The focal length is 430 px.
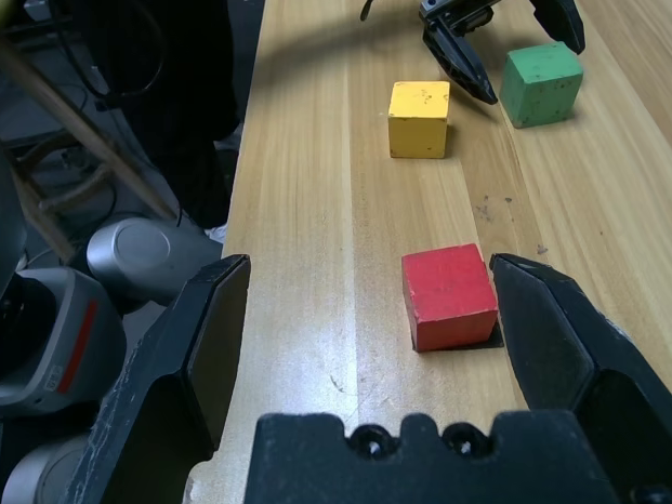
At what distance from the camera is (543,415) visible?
63 millimetres

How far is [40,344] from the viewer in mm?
338

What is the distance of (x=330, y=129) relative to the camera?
0.346m

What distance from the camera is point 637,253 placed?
25.0cm

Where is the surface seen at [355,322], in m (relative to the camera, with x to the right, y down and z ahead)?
(0.011, 0.042, 0.250)

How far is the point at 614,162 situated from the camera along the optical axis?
11.41 inches

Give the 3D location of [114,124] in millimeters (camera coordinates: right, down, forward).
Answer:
(-883, -506, 1664)

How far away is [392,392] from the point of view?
8.87 inches

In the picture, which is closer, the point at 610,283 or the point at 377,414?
the point at 377,414

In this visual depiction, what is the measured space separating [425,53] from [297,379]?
1.019ft

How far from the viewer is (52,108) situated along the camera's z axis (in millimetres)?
1064

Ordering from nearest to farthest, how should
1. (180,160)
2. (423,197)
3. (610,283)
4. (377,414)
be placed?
(377,414)
(610,283)
(423,197)
(180,160)

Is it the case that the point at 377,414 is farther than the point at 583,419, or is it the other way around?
the point at 377,414

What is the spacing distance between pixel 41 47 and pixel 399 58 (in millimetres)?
2464

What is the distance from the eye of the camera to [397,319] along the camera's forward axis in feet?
0.812

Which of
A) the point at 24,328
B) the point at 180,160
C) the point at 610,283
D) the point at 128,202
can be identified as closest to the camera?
the point at 610,283

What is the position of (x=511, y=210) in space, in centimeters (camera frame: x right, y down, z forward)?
(11.4, -2.7, 28.0)

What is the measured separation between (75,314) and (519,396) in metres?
0.355

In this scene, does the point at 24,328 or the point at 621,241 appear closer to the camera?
the point at 621,241

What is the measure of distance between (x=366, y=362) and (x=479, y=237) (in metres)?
0.108

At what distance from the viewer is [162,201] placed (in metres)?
1.284

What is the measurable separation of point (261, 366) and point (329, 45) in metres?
0.319

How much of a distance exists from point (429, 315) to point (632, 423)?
13.2 centimetres
